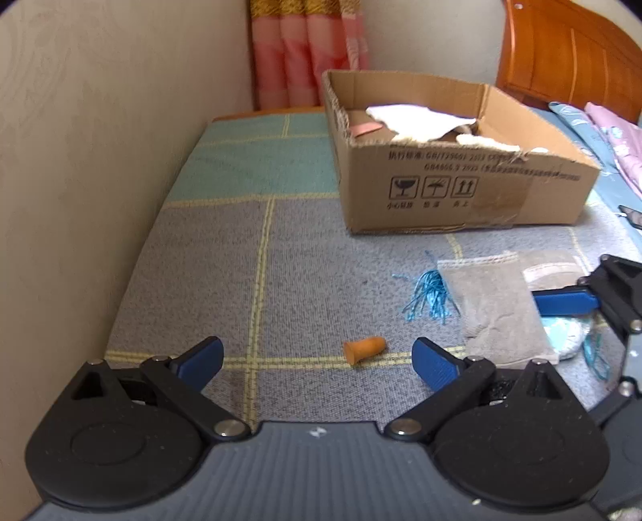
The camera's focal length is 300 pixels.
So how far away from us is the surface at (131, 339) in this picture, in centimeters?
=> 17 cm
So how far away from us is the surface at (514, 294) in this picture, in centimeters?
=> 16 cm
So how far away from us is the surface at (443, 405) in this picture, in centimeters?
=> 7 cm
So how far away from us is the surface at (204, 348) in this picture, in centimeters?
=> 12 cm
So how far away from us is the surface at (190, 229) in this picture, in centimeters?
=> 24 cm
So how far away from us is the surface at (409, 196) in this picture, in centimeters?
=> 20 cm
